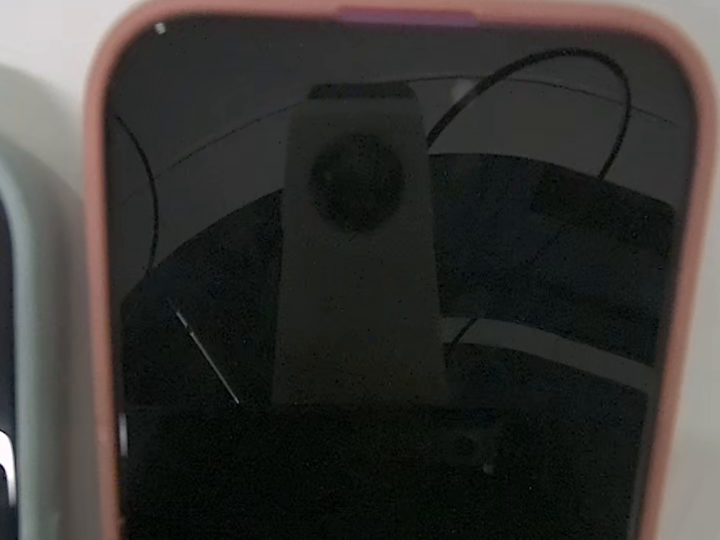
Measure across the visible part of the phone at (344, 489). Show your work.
Physical span ≈ 7.6 cm
Edge pixels: (102, 489), (660, 489)
Span in the image = 660 - 102 = 558 px
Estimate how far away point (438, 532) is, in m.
0.09
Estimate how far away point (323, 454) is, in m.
0.09
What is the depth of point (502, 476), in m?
0.09
